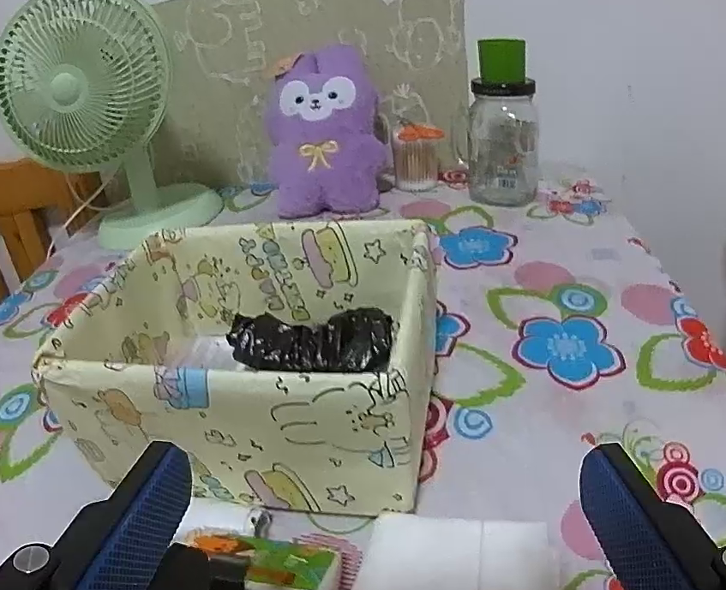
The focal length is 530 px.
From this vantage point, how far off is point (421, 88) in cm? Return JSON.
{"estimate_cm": 64.6}
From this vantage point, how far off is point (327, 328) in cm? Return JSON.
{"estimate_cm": 32.8}
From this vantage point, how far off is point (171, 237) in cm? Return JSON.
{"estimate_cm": 35.1}
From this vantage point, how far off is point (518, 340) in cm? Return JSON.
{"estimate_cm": 36.4}
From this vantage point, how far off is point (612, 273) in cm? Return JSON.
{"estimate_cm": 42.7}
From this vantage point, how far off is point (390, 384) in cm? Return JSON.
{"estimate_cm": 20.0}
